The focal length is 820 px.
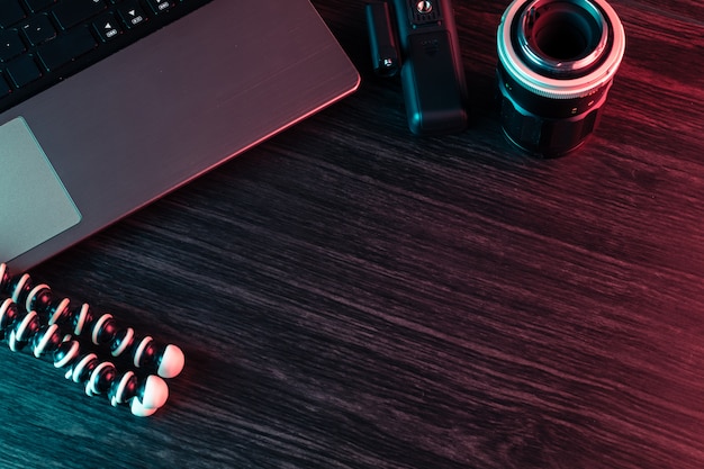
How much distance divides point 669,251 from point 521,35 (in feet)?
0.66

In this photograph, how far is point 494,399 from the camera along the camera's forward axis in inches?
23.2

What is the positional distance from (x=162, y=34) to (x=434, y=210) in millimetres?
263

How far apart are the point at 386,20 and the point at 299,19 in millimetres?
72

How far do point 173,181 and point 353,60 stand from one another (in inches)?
7.0

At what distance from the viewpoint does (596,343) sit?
59 centimetres

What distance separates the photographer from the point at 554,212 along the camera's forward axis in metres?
0.62

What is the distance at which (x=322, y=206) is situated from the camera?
25.3 inches

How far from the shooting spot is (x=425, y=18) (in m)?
0.64

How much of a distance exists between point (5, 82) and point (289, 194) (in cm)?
24

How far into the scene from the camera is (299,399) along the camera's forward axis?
1.97 ft

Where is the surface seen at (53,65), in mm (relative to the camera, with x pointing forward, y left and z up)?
(646, 235, 133)

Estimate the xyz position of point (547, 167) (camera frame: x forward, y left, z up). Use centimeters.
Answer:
(64, -15, 5)

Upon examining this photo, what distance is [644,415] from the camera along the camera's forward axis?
58 cm

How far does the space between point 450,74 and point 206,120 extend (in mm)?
194

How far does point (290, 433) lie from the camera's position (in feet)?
1.94

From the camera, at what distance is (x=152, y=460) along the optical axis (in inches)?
23.4

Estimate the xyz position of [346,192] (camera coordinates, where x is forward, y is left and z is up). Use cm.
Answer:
(64, 0, 3)
